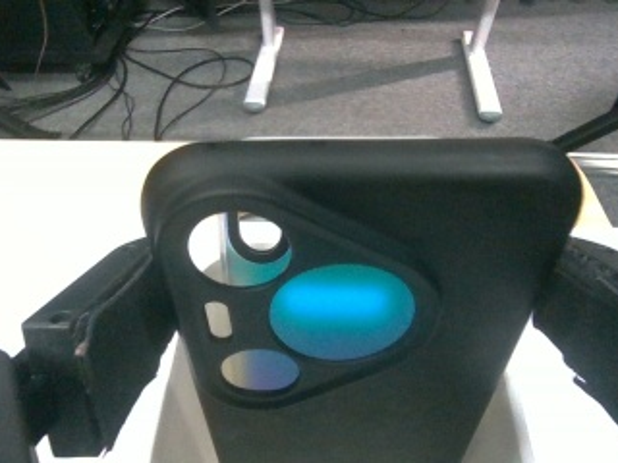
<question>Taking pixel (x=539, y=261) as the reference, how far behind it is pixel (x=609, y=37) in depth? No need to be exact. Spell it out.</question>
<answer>sixty inches</answer>
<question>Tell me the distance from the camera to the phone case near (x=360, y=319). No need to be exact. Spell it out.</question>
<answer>three inches</answer>
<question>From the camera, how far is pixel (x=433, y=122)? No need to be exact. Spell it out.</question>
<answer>fifty-two inches</answer>
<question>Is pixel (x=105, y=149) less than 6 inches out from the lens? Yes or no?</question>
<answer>no</answer>
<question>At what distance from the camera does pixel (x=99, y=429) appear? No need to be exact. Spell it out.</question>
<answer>three inches</answer>
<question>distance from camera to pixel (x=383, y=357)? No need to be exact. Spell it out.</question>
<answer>three inches</answer>
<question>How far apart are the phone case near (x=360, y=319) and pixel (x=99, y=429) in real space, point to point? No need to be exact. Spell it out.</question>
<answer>two inches</answer>
